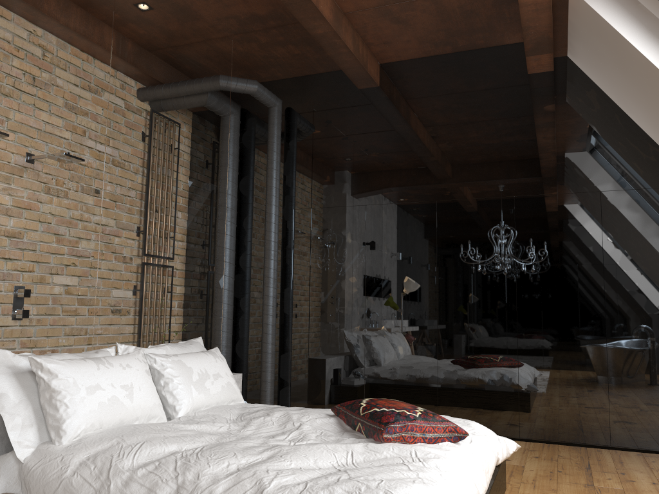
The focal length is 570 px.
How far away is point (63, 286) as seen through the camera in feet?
10.6

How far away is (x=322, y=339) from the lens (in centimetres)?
534

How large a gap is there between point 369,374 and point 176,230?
217cm

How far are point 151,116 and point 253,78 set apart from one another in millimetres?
2073

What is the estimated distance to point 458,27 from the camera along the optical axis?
474cm

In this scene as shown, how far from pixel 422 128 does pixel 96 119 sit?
2.87 m

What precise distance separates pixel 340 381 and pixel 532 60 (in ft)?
10.6

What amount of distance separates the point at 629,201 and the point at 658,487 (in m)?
2.16

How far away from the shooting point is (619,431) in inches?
171

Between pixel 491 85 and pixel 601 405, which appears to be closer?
pixel 601 405

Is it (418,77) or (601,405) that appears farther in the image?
(418,77)

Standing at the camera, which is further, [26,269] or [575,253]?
[575,253]

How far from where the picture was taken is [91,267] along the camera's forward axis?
11.2 feet

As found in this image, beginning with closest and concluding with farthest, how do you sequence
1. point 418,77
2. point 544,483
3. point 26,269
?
point 26,269 < point 544,483 < point 418,77

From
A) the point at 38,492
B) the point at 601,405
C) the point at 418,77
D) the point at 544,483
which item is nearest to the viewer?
the point at 38,492

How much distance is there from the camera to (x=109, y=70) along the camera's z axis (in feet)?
11.9

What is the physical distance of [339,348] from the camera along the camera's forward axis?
5269 millimetres

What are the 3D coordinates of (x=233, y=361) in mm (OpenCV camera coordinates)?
(-949, 1134, 5665)

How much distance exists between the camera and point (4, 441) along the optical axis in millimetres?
2640

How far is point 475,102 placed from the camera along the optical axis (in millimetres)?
5057

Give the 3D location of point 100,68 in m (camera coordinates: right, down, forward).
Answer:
(-1.42, -1.11, 3.54)

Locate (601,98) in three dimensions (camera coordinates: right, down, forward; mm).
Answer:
(2225, -1219, 4671)

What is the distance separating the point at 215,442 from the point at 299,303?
285 cm
